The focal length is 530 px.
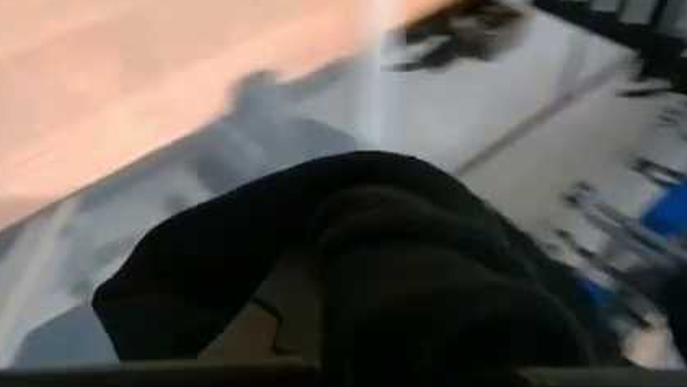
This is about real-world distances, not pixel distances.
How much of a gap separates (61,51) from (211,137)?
0.118 meters

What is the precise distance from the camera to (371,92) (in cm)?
42.6

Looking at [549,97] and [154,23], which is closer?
[154,23]

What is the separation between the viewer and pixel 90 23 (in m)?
0.244

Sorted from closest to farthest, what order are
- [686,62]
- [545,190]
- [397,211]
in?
[397,211] → [686,62] → [545,190]

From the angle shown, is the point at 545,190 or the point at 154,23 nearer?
the point at 154,23

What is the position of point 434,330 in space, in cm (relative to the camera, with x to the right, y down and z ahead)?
(1.1, 1.7, 6.9)

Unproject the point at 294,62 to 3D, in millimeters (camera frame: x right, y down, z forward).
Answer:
(-34, -89, 355)

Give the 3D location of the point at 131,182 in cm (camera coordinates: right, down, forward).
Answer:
(-13.4, -0.7, 31.9)

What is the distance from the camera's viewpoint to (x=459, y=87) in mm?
2373

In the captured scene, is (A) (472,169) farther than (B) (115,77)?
Yes

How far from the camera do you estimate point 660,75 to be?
782 millimetres

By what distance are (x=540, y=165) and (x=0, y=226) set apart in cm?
364.6

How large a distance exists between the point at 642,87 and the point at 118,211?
0.768m

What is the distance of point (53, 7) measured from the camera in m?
0.227

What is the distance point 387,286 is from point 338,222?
2.7 centimetres

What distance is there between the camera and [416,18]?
0.409 meters

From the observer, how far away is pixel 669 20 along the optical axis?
2.404 feet

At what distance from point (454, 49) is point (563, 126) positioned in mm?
3313

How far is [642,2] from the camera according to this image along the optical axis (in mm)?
741

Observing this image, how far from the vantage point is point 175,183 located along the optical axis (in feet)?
1.135

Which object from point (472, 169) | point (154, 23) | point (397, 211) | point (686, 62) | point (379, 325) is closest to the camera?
point (379, 325)

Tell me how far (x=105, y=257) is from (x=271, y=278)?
29.4 centimetres
